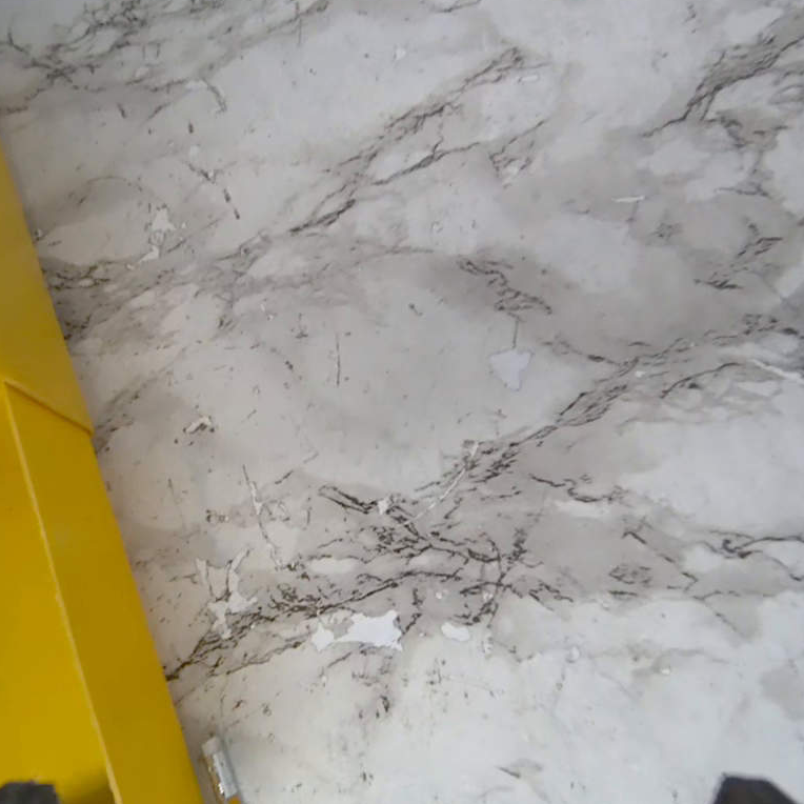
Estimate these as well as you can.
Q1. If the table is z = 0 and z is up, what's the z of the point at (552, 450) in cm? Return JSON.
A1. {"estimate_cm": 0.0}

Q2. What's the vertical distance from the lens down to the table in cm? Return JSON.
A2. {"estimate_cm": 26.5}

